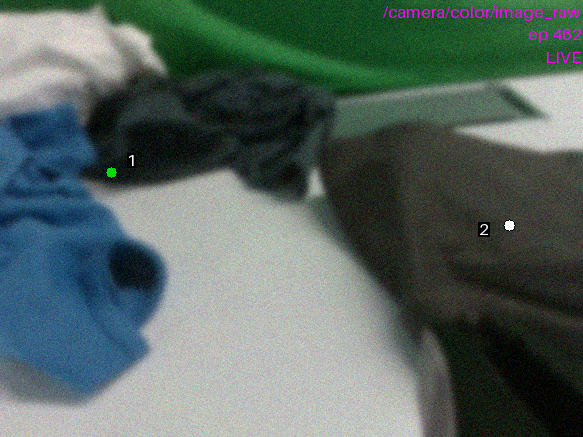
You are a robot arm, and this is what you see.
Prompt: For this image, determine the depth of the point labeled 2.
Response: Depth: 36.8cm.

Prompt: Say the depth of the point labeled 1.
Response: I'd estimate 53.0cm.

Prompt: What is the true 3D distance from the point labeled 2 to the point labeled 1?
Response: They're about 36.0cm apart.

